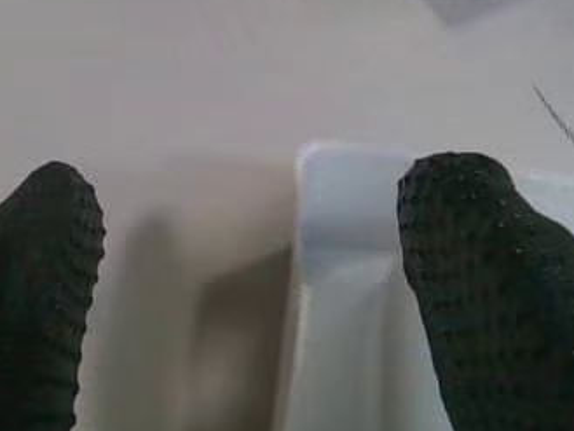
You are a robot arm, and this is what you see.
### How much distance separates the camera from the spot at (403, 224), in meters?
around 0.106m

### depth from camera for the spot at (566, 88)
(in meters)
around 0.202m

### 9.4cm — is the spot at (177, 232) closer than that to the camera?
no

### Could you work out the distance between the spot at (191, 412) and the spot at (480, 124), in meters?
around 0.106m

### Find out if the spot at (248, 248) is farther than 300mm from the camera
no

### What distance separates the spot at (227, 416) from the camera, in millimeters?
around 140mm

